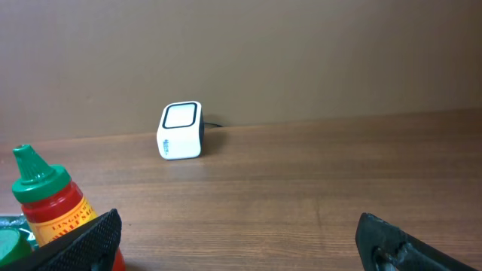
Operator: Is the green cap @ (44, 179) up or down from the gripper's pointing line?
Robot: Go down.
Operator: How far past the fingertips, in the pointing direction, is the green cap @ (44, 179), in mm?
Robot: About 97 mm along the axis.
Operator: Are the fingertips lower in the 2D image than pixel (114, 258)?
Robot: No.
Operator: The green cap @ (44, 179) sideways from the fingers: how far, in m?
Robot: 0.165 m to the left, approximately.
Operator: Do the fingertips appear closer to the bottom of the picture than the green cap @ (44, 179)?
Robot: Yes.
